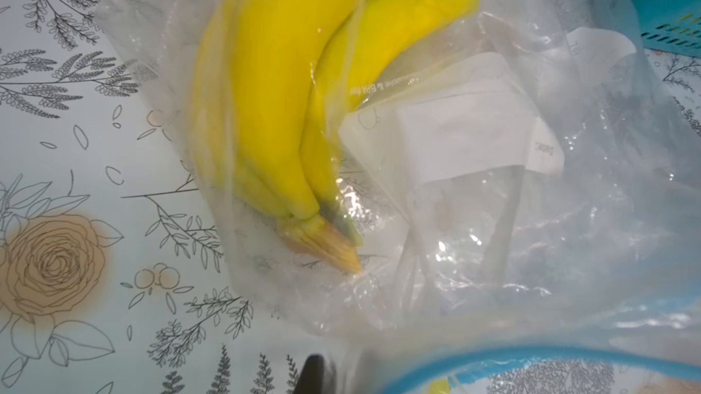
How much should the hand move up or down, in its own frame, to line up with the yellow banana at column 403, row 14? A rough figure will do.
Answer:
It's 8 cm up in the gripper's frame.
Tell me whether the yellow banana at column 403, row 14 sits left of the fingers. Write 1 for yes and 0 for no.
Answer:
0
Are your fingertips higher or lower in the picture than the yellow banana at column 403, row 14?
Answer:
The fingertips are lower in the picture.
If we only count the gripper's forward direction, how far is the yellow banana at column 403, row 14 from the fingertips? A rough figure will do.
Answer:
Still 12 cm.
